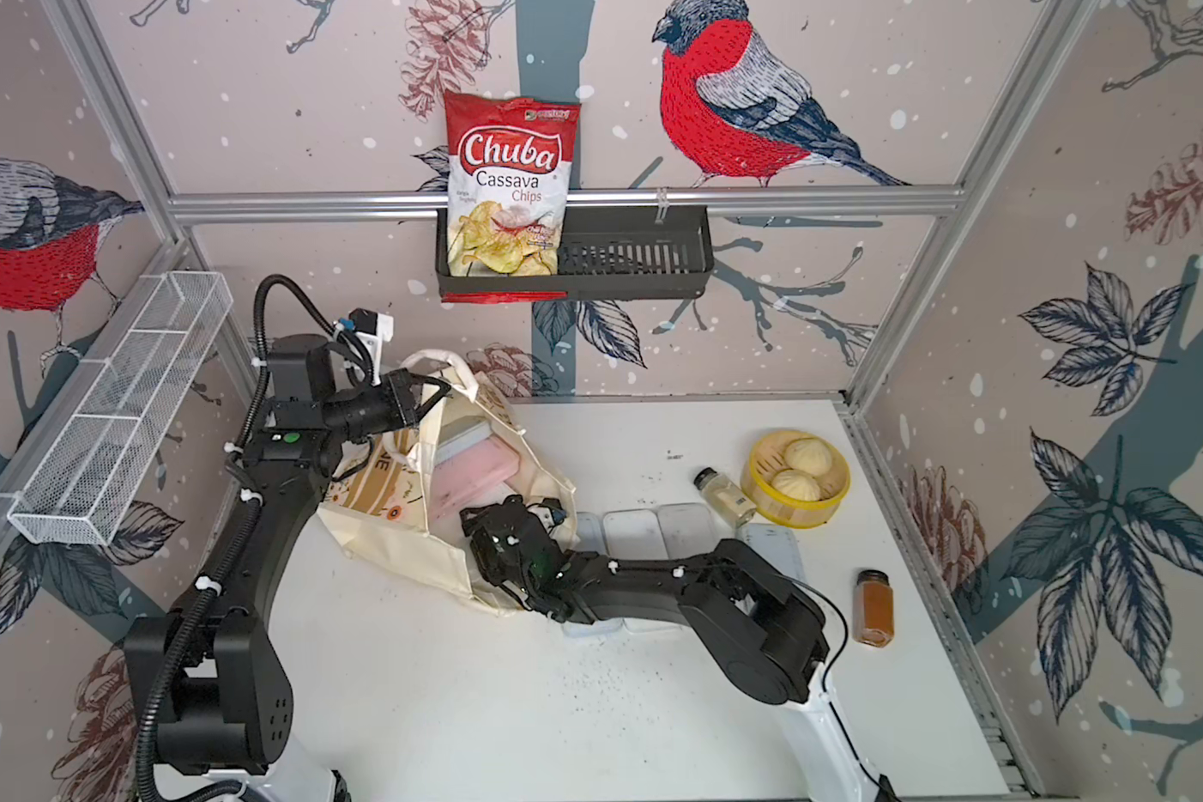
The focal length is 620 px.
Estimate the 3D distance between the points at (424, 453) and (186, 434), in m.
0.503
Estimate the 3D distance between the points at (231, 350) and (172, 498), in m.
0.302
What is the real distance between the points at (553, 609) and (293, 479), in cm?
33.2
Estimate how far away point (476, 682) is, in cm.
87.7
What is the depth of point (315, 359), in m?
0.648
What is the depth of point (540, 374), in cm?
124.3
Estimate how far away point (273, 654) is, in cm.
47.5
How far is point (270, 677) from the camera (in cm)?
46.8
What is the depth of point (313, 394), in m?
0.650
